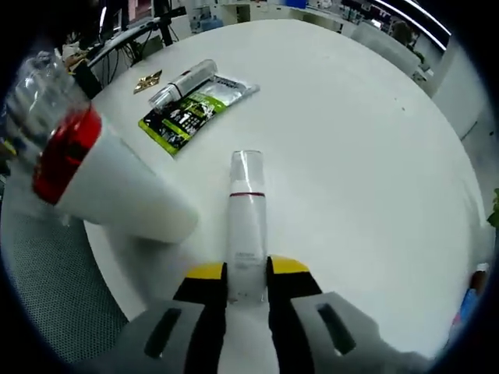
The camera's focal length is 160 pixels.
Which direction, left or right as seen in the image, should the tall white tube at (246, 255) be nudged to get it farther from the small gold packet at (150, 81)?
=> Right.
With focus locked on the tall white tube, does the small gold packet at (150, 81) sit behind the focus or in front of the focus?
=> Behind the focus.
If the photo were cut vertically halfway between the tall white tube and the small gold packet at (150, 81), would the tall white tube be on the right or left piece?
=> Right.
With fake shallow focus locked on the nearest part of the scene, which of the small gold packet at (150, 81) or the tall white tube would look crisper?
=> The tall white tube.
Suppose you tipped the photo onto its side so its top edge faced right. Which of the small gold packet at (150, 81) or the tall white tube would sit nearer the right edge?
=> The small gold packet.
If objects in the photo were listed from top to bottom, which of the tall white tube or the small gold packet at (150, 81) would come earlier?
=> The small gold packet.
